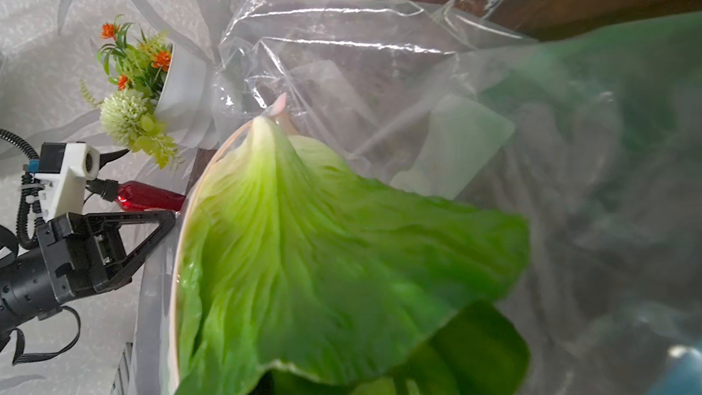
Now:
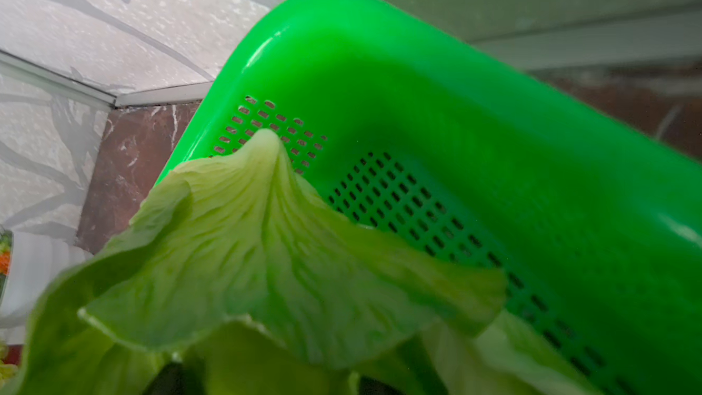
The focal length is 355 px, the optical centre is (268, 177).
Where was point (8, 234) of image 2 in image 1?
[167, 41]
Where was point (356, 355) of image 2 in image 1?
moved
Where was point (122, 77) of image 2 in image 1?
out of view
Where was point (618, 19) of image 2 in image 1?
out of view
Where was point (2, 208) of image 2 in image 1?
hidden
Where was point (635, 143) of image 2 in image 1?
moved
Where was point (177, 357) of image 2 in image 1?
moved
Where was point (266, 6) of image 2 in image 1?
out of view
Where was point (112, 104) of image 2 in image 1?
out of view
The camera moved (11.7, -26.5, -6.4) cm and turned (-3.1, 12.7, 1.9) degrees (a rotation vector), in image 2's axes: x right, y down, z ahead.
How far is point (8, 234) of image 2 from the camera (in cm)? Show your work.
In image 1: (167, 41)
Lens distortion: small, but non-square pixels can throw off triangulation
Depth ≈ 49.6 cm
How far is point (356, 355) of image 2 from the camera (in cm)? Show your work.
In image 1: it moved, so can't triangulate
Depth ≈ 8.2 cm
